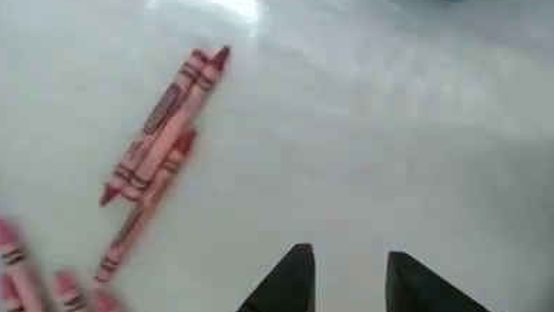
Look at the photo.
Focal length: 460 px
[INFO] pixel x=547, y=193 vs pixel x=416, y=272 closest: Pixel x=416, y=272.
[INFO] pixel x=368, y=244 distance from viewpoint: 23.8 cm.
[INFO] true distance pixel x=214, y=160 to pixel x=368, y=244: 9.1 cm.
